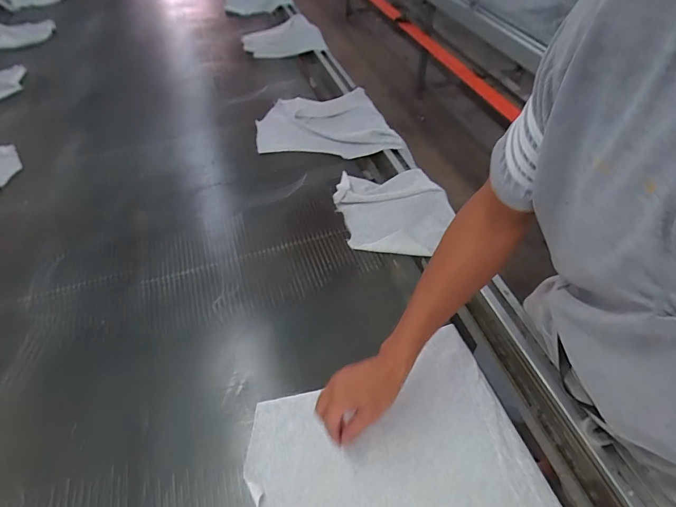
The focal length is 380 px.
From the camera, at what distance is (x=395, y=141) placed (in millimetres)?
951

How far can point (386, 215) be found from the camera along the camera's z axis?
0.819 metres

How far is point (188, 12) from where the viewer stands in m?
1.367

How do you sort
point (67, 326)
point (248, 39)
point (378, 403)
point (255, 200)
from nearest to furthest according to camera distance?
1. point (378, 403)
2. point (67, 326)
3. point (255, 200)
4. point (248, 39)

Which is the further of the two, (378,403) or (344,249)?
(344,249)

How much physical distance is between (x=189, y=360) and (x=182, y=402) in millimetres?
68

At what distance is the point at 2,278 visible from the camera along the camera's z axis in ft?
2.451

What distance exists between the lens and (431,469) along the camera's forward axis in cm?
54.1

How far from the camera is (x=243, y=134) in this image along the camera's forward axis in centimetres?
104.0

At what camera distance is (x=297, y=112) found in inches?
42.03

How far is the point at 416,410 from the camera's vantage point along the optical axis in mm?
587

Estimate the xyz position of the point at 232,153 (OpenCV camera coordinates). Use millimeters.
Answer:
(-272, -257, 980)

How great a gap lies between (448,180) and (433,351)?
162.6 centimetres

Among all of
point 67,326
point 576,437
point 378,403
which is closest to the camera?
point 378,403

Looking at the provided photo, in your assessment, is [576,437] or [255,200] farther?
[255,200]

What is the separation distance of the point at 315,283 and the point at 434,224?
0.895ft

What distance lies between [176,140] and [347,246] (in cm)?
51.9

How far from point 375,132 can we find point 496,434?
717 mm

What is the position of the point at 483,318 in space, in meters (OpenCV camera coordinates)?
(0.259, 0.116, 0.678)

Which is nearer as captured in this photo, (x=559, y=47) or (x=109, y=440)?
(x=559, y=47)

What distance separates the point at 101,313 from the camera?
0.716 meters

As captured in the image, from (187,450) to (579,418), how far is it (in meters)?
0.575

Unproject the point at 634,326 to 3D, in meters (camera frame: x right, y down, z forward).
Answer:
(0.242, 0.059, 0.311)
